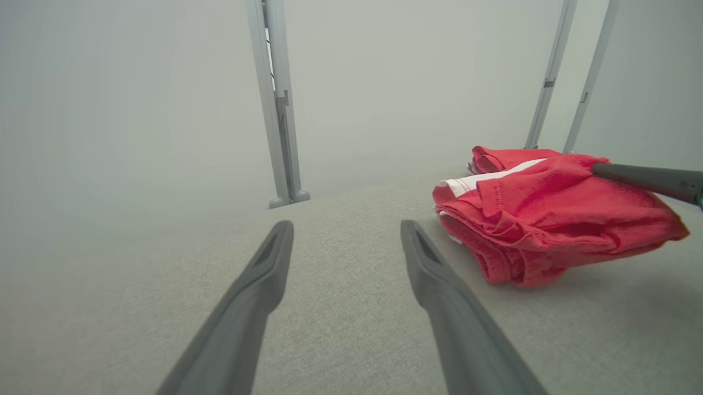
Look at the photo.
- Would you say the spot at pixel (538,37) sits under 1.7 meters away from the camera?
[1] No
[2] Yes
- 2
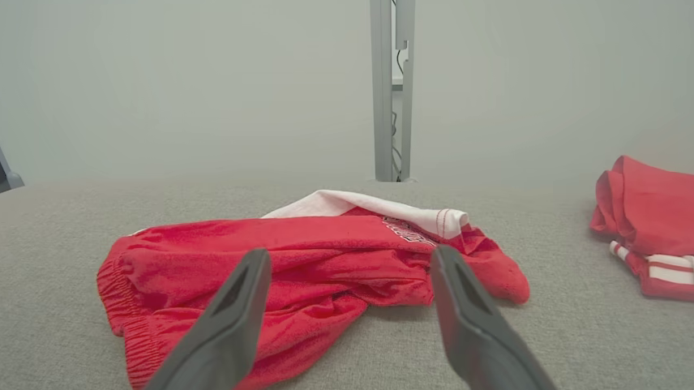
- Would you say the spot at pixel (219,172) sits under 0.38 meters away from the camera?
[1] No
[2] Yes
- 1
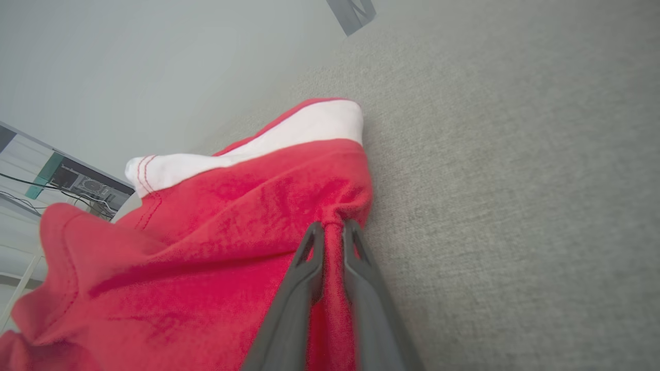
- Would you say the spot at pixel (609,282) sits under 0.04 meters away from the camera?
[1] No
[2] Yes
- 1
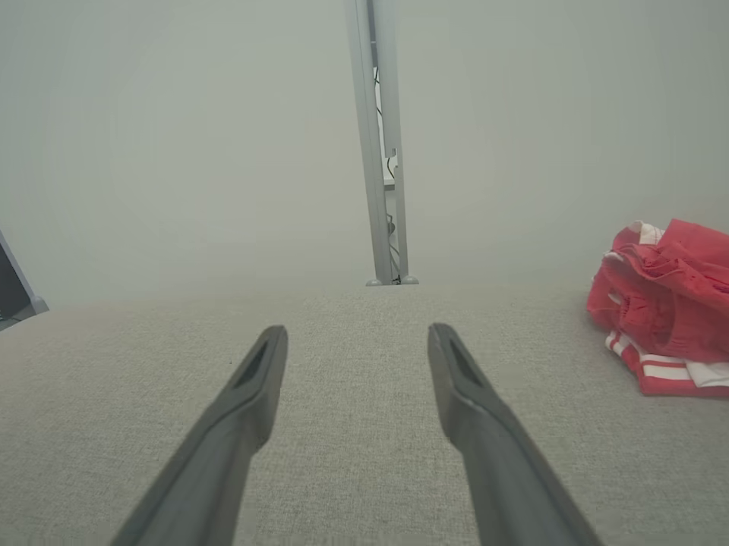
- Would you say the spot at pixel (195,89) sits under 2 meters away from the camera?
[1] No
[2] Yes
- 2
